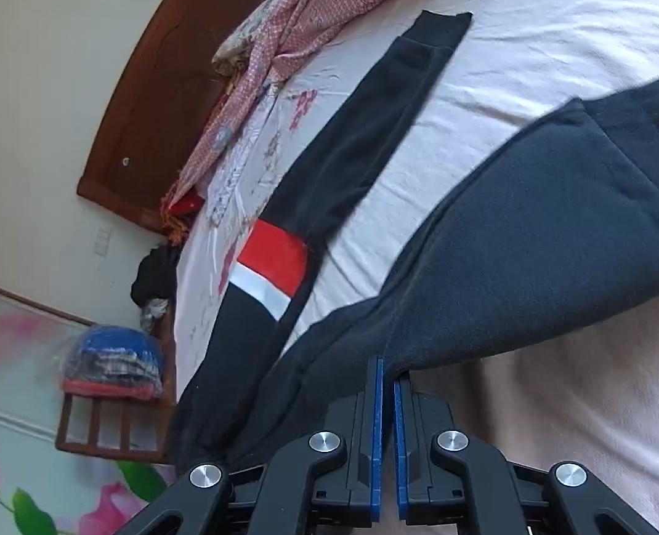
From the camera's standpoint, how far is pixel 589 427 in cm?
13.7

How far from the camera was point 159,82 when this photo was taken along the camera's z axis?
5.282 feet

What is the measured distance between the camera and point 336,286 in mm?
367

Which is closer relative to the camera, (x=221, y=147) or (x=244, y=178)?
(x=244, y=178)

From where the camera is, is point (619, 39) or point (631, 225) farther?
point (619, 39)

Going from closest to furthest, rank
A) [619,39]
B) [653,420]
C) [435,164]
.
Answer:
[653,420] < [619,39] < [435,164]

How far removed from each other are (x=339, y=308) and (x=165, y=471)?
1.678m

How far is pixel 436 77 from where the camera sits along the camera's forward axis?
0.329 meters

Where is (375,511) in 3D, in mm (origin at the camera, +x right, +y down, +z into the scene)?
(7, 46, 61)

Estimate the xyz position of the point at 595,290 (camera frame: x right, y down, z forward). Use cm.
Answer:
(9.7, 0.8, 11.6)

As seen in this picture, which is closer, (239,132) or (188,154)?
(239,132)

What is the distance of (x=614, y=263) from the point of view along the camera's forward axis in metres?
0.114

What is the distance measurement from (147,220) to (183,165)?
343 millimetres

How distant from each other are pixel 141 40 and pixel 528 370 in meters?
2.085

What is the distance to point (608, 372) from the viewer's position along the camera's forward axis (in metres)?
0.138

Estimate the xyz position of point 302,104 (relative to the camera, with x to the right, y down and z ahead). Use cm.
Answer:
(-6.0, -31.6, 69.7)

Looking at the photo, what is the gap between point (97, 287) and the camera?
78.34 inches

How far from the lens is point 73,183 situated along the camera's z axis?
5.614 feet

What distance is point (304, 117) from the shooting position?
65.3 cm

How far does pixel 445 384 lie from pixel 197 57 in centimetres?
192.4

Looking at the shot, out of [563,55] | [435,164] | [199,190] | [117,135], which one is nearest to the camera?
[563,55]

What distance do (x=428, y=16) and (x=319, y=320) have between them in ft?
1.204

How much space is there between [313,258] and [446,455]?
0.349m
